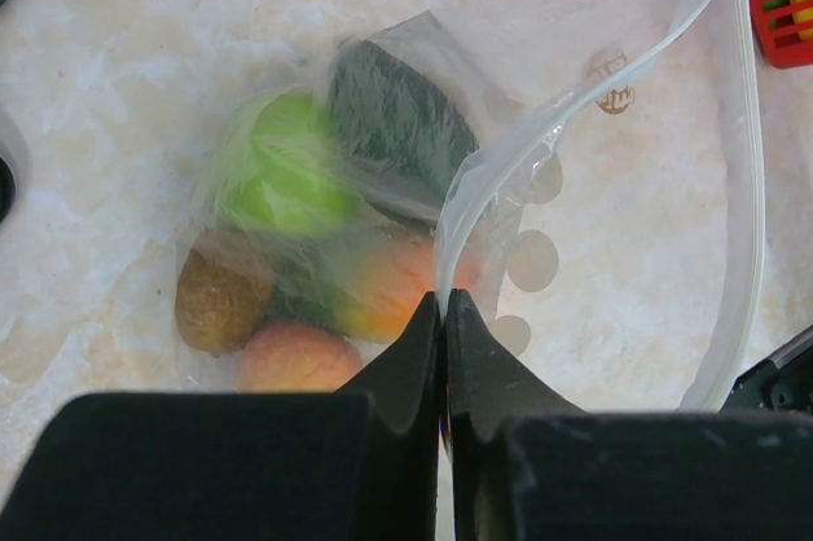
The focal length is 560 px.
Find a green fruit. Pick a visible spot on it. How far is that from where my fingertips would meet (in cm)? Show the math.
Where the fingertips would meet: at (448, 303), depth ≈ 14.9 cm
Green fruit: at (284, 194), depth ≈ 25.3 cm
Forward = object depth - fingertip depth = 25.3 - 14.9 = 10.4 cm
Right of the fingertips ≈ -7.4 cm
Down from the fingertips ≈ -3.5 cm
Straight-line distance = √(forward² + right² + down²) = √(10.4² + (-7.4)² + (-3.5)²) = 13.2 cm
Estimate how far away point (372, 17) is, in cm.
34.7
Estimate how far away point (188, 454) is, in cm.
3.2
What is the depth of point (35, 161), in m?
0.285
